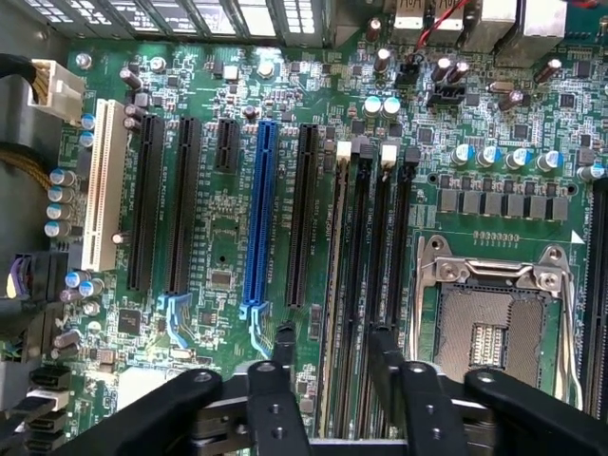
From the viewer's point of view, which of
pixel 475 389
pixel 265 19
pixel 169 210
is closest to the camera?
pixel 475 389

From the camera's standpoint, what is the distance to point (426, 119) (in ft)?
0.611

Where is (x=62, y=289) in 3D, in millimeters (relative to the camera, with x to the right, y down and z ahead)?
(-127, 30, 195)

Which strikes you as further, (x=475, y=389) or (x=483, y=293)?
(x=483, y=293)

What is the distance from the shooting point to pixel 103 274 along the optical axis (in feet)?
0.647

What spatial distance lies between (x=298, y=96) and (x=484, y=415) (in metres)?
0.159

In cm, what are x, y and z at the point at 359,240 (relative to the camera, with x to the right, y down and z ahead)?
(2.8, 0.4, 18.4)

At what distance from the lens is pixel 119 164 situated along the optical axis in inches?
7.55

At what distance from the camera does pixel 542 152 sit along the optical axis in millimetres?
181

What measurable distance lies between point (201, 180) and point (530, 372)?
0.618ft

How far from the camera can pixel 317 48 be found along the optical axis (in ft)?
0.629

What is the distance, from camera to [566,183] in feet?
0.591

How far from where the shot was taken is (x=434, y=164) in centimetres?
18.5

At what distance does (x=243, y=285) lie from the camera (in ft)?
0.628

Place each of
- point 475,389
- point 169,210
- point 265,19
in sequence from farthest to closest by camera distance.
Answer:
1. point 169,210
2. point 265,19
3. point 475,389

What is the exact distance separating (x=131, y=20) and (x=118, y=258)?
0.121 m

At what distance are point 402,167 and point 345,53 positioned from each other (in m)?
0.068

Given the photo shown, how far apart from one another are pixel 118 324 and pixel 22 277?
1.97 inches

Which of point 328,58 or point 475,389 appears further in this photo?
point 328,58

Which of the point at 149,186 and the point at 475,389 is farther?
the point at 149,186

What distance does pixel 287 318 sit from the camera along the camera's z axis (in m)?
0.190

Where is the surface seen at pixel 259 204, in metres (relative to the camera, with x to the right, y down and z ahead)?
(-0.021, -0.014, 0.183)

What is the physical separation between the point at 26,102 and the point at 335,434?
22.7 centimetres
